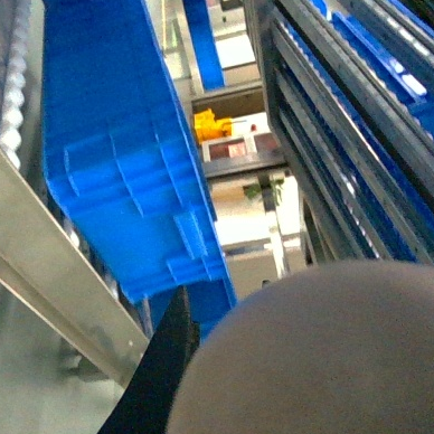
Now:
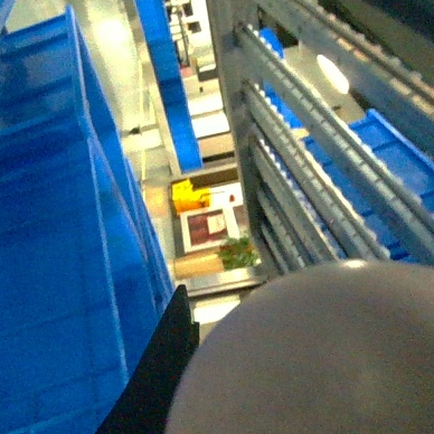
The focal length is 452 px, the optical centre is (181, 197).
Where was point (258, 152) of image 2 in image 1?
[280, 37]
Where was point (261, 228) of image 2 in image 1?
[280, 115]
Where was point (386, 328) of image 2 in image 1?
on the gripper
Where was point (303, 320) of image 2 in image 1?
on the gripper
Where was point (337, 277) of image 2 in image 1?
on the gripper
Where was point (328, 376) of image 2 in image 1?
on the gripper
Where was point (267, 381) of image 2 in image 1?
on the gripper
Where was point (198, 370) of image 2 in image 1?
on the gripper
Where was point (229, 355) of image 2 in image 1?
on the gripper
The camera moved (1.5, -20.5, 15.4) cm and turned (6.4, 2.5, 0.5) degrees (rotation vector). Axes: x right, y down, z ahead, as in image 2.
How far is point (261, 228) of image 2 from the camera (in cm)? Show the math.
In image 1: (280, 115)
Lens distortion: small
With the camera's turn undone = (280, 115) rotated by (-6.4, -2.5, -0.5) degrees = (258, 166)
Parallax in y = 166 − 228 = -62 px
Pixels from centre = 166 − 197 = -31 px
Depth = (focal length × move down − pixels from centre × move ahead) ÷ parallax = (452 × (-20.5) − (-31) × 15.4) ÷ (-62) = (-9266 − (-477.4)) ÷ (-62) = -8788.6 ÷ (-62) = 141.8 cm
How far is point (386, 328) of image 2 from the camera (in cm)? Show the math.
In image 1: it moves with the camera, so can't triangulate
Depth ≈ 7.5 cm
